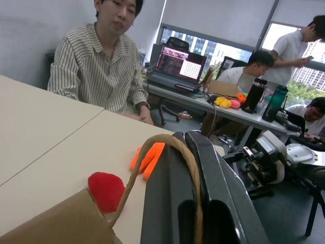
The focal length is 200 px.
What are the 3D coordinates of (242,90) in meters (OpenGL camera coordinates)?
(0.539, 0.223, -1.330)

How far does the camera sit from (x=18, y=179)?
0.331 m

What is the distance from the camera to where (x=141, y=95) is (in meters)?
1.071

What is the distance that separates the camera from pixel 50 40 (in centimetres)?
93.4

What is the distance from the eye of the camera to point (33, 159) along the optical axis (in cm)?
38.2

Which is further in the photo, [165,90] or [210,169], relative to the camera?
[165,90]

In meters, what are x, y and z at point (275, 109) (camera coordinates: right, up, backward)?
(0.633, 0.081, -1.104)

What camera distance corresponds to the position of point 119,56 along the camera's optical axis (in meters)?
0.935

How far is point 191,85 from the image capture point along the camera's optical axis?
1.291m

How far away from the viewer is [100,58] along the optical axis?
884 mm

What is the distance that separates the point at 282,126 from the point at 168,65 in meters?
0.785

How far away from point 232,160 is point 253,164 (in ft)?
0.127

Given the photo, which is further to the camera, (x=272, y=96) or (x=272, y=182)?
(x=272, y=96)

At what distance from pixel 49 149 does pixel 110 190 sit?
0.189 metres

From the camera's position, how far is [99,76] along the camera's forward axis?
3.032 ft

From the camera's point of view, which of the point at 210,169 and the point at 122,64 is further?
the point at 122,64

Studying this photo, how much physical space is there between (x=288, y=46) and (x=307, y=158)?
1869mm
